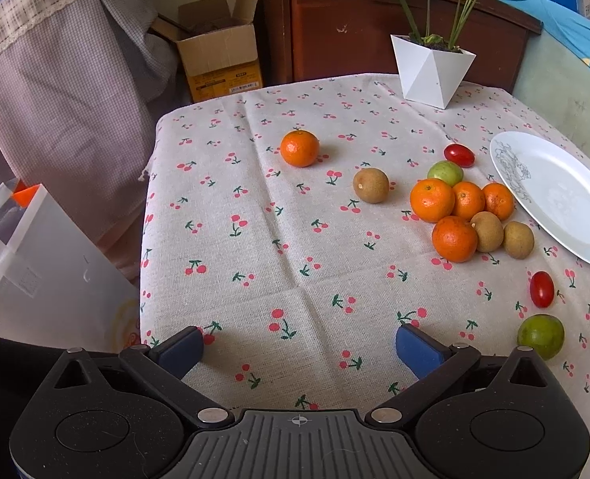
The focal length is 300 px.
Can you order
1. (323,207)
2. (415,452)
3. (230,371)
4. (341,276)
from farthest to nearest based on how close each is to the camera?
1. (323,207)
2. (341,276)
3. (230,371)
4. (415,452)

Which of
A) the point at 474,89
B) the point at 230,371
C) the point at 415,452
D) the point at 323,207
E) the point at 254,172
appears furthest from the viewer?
the point at 474,89

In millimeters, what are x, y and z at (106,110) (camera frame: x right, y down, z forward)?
(-269, -188, 333)

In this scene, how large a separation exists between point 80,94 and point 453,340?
1.608 ft

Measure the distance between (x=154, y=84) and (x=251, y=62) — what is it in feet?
0.551

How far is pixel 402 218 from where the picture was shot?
0.665ft

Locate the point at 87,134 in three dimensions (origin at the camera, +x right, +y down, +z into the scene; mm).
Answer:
(-301, -157, 335)

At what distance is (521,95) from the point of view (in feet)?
1.343

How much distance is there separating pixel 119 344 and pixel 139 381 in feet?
1.227

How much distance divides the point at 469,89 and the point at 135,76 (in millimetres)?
519

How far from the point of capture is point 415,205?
7.70 inches

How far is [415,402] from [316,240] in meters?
0.135

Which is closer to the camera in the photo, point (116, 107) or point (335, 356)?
point (335, 356)

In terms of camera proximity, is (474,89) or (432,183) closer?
(432,183)

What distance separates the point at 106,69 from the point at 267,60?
266 millimetres

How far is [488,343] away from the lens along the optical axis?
14.1cm

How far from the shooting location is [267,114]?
0.994 ft

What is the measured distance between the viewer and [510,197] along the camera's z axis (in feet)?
0.610

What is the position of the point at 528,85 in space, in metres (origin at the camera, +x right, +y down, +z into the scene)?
(0.447, -0.309, 0.382)

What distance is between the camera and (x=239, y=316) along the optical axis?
158 millimetres

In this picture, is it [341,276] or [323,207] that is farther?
[323,207]

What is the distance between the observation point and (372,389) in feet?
0.429

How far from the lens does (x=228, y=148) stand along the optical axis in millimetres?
260
